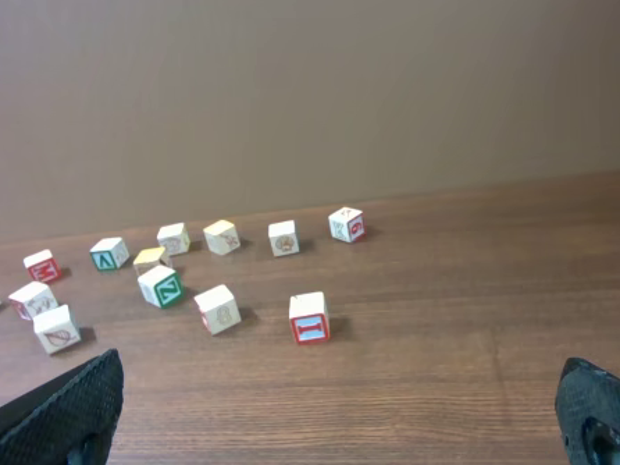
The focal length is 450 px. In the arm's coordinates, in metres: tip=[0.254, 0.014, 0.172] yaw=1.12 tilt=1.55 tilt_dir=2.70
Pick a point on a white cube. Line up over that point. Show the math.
White cube: pixel (216, 302)
Going straight down, the gripper lands: below the picture
Gap right in the picture ≈ -0.142 m
Gap up in the picture ≈ 0.263 m
Picture right, in the arm's axes = (cos(yaw), sin(yaw)) = (cos(1.12), sin(1.12)) = (0.436, 0.900)
Picture up, in the arm's axes = (-sin(yaw), cos(yaw)) = (-0.900, 0.436)
Move = gap right · picture right + gap up · picture up = -0.142 · (0.436, 0.900) + 0.263 · (-0.900, 0.436) = (-0.299, -0.013) m
New position = tip + move = (0.254, 0.014) + (-0.299, -0.013) = (-0.045, 0.001) m
Length of the move = √((-0.299)² + (-0.013)²) = 0.299 m
Already lined up (within 0.02 m)? 0.299 ≥ 0.02, so no
